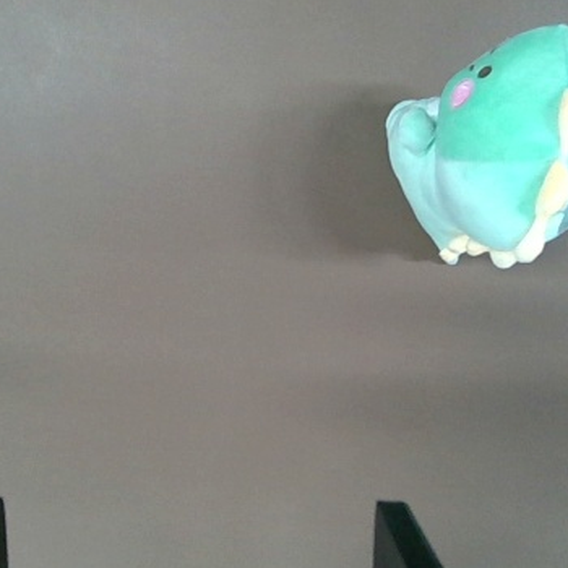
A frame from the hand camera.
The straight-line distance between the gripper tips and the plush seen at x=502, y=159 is 11 in.
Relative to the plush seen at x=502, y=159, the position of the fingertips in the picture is lower.
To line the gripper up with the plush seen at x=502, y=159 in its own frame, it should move 6 in right and 4 in up.
